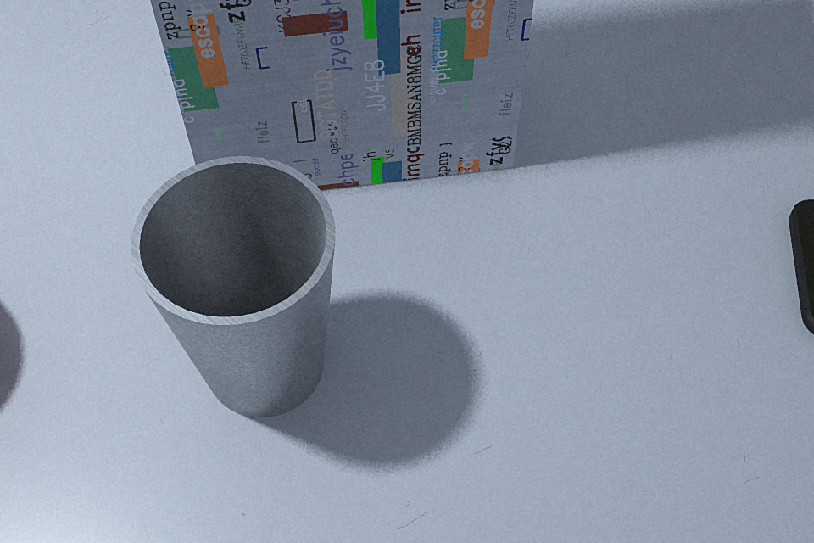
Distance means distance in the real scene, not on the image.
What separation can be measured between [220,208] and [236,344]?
2.41 inches

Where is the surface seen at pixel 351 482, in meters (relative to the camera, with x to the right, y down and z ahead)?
(-0.022, 0.082, 0.413)

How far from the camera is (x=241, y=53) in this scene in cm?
40.9

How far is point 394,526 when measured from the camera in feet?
1.325

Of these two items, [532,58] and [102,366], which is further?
[532,58]

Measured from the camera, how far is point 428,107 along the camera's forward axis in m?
0.451

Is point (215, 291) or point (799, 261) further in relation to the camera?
point (799, 261)

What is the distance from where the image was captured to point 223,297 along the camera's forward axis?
0.431 metres

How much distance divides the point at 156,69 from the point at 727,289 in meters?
0.293

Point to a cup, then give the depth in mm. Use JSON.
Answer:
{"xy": [238, 267], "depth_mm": 423}

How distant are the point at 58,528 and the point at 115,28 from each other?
263 mm

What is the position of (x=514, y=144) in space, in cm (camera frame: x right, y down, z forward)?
(4.8, -5.7, 48.0)

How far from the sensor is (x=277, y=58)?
1.359ft

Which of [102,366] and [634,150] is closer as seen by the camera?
[102,366]

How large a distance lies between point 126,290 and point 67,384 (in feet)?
0.159

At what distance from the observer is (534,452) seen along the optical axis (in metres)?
0.420

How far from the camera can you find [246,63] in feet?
1.357

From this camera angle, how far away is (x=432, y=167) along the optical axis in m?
0.486
